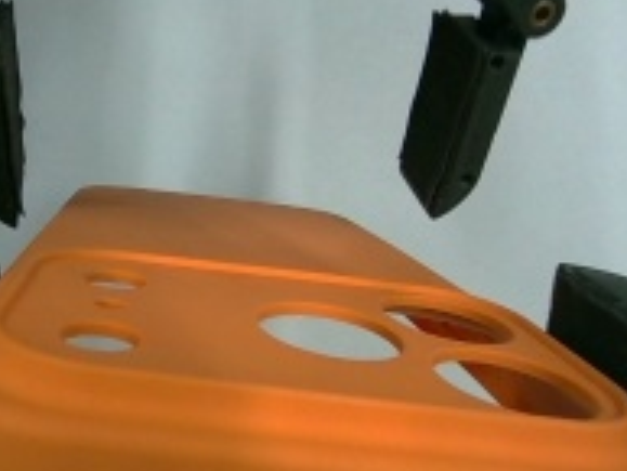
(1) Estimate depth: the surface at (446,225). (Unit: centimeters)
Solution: Approx. 27.4cm.
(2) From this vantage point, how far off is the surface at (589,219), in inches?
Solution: Approx. 11.6in.
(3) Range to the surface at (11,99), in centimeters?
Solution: Approx. 12.8cm.
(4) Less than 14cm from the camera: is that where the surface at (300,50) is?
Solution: No.
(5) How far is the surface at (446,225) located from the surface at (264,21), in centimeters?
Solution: Approx. 10.5cm.
